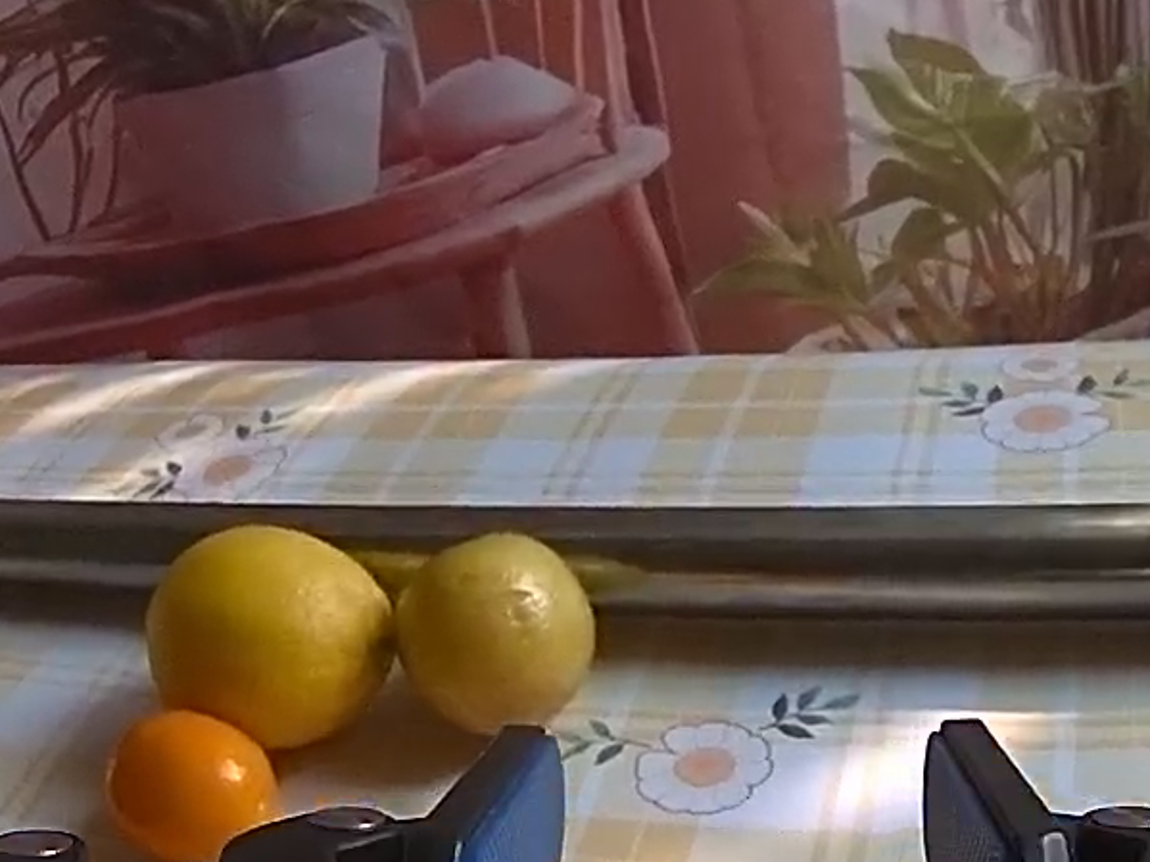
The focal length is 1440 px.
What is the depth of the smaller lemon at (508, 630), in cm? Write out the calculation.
Real span ≈ 4.6 cm
Edges: (400, 652), (594, 613)
Span in the image = √((594 − 400)² + (652 − 613)²) = 198 px
Depth = focal length × real span ÷ span in the image = 1440 × 4.6 ÷ 198 = 33.5 cm
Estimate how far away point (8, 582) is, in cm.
41.9
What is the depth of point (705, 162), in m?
0.822
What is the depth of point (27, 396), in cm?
54.7
